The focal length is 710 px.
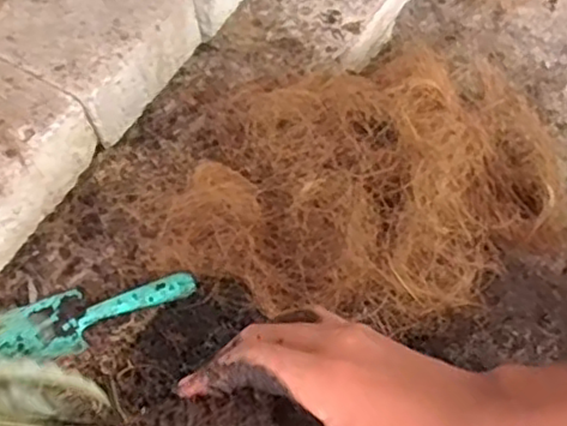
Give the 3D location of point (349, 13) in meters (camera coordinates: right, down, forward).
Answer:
(0.088, -0.265, 0.947)

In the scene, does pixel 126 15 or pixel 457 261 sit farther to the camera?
pixel 126 15

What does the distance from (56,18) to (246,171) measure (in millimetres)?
294

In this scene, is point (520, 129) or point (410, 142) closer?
point (410, 142)

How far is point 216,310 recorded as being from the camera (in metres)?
0.77

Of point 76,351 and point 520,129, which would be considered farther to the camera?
point 520,129

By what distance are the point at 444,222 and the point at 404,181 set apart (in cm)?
6.2

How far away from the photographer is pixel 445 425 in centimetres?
32.7

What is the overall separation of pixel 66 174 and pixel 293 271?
0.29 m

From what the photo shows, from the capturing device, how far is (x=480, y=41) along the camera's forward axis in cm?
98.7

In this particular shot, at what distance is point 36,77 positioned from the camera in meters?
0.81

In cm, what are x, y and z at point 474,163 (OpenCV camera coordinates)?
(20.9, -5.4, 77.7)

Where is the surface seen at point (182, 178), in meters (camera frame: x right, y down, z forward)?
(-0.116, -0.040, 0.819)

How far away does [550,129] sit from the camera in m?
0.92

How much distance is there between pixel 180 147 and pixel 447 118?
0.32 metres

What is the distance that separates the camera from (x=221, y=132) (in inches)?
33.69

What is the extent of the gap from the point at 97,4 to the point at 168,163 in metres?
0.21

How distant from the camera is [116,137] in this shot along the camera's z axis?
875 mm

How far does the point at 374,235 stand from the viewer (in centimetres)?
72.3

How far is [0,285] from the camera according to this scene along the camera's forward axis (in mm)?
793

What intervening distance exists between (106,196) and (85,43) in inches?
7.00
